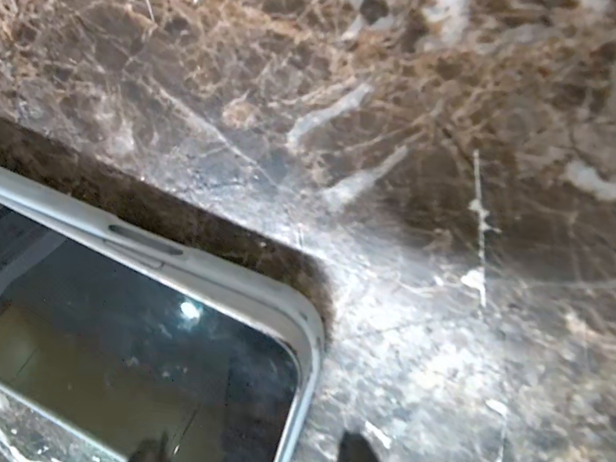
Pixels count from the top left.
Could you tell me how far apart the phone case @ (x=294, y=327) and pixel (x=328, y=236) really are? Use a full sentence.
The distance of the phone case @ (x=294, y=327) from pixel (x=328, y=236) is about 2.2 cm.
Please tell me the depth of pixel (x=577, y=342) as seen from the camera. Use a full sentence.
The camera is separated from pixel (x=577, y=342) by 12.7 cm.
Where along the depth axis is pixel (x=410, y=49), counting from the camera? Use a full sentence.
Pixel (x=410, y=49) lies at roughly 11.2 cm from the camera.
Need depth of pixel (x=328, y=236) from the camera. Use a full sentence.
The distance from the camera to pixel (x=328, y=236) comes out to 13.3 cm.
quick q: the phone case @ (x=294, y=327) under 30 cm from the cam?
yes
What's the distance between pixel (x=2, y=86) and pixel (x=577, y=342)? Use a full sentence.
The distance from pixel (x=2, y=86) to pixel (x=577, y=342) is 16.1 cm.
How far back from the lens is pixel (x=560, y=347)? Use a full sentence.
The camera is separated from pixel (x=560, y=347) by 12.8 cm.
